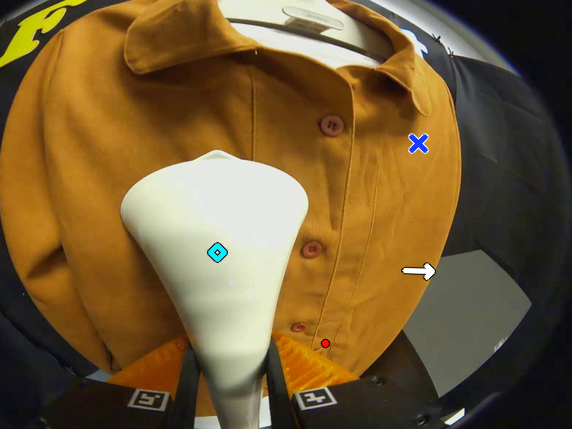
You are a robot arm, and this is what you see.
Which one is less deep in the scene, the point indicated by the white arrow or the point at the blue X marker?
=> the point at the blue X marker
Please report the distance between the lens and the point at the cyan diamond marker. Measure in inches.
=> ~4.0 inches
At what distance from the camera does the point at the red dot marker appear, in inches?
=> ~9.1 inches
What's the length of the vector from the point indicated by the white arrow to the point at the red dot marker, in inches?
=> ~6.1 inches
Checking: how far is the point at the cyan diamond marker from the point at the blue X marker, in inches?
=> ~7.6 inches
